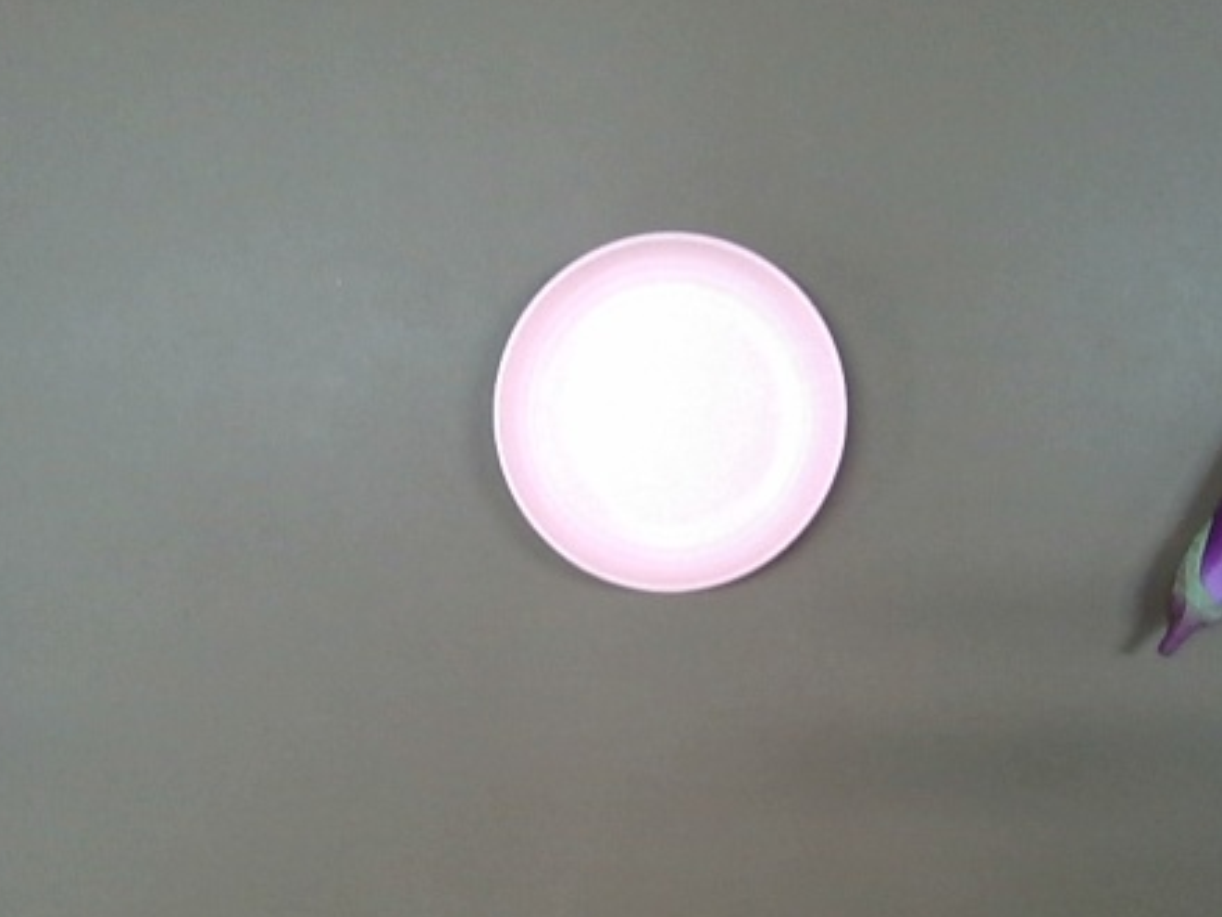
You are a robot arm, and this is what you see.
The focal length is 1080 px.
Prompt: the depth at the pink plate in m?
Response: 0.619

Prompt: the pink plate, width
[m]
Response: 0.197

